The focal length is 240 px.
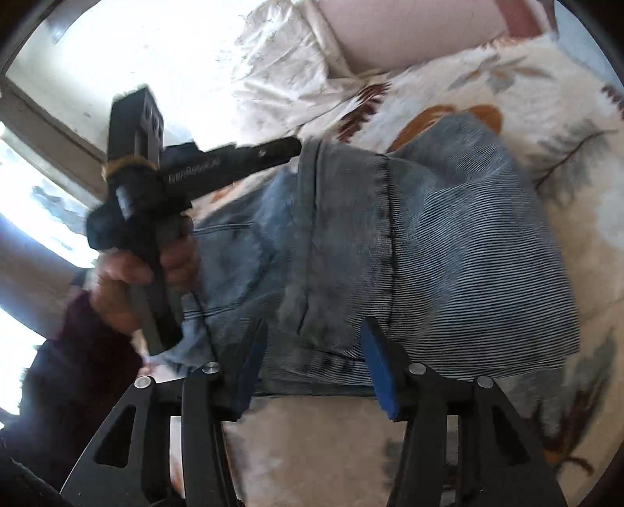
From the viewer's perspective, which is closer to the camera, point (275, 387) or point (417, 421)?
point (417, 421)

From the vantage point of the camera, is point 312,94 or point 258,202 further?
point 312,94

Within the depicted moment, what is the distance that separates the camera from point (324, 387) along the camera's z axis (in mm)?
137

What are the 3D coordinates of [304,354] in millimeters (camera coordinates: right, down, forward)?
(-4, 63, 150)

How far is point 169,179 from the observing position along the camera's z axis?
0.397ft

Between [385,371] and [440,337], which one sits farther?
[440,337]

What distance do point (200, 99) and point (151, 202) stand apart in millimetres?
479

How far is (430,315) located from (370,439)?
0.08 m

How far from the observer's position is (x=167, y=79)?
23.67 inches

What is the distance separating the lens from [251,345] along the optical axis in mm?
90

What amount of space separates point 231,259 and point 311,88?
0.942 feet

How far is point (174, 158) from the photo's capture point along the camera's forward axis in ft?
2.07

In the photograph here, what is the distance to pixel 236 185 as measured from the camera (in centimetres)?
41.8

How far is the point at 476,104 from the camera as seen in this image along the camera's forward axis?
16.3cm

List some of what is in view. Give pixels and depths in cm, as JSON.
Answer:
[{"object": "pants", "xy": [410, 250], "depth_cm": 13.2}]

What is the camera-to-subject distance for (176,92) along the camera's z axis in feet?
2.14

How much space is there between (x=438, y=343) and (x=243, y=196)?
268 millimetres

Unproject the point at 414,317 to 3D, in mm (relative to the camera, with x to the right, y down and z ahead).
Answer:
(56, 31, 118)
